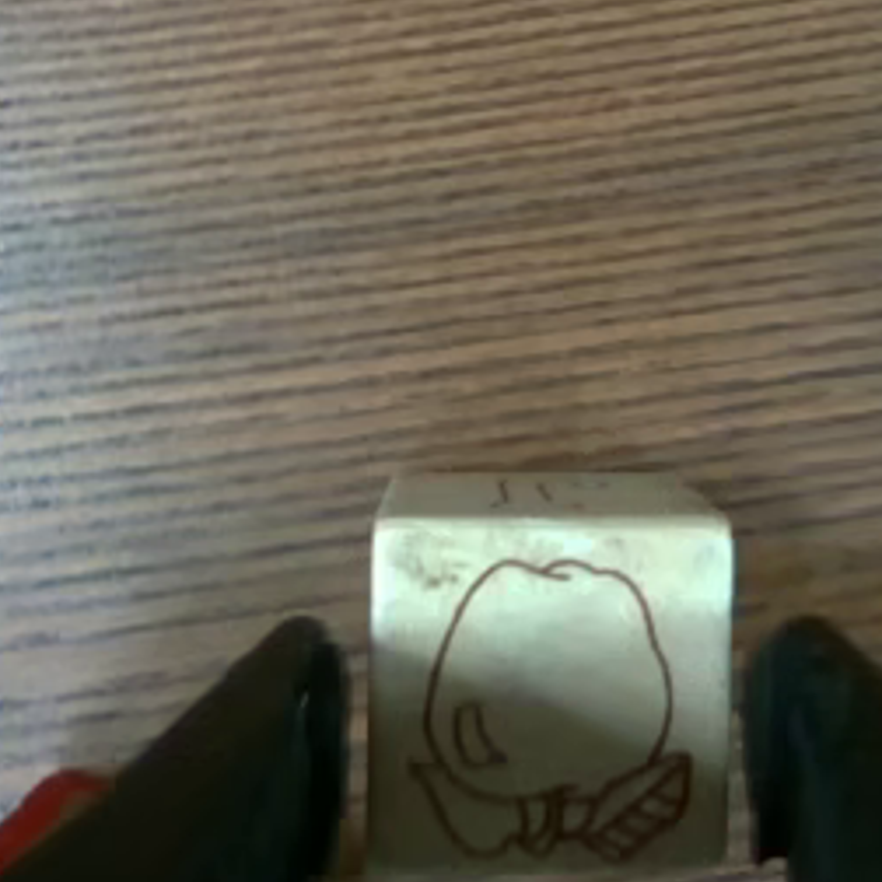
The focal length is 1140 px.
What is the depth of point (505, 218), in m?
0.125
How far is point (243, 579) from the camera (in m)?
0.121
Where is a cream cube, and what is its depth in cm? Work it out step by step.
Pixel: (551, 593)
Edge pixels: (374, 669), (728, 675)
Size in the image = √((728 − 374)² + (675 − 669)²) = 354 px
Actual size ≈ 2.9 cm
Depth = focal length × actual size ÷ size in the image = 1140 × 2.9 ÷ 354 = 9.3 cm
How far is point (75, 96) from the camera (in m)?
0.122
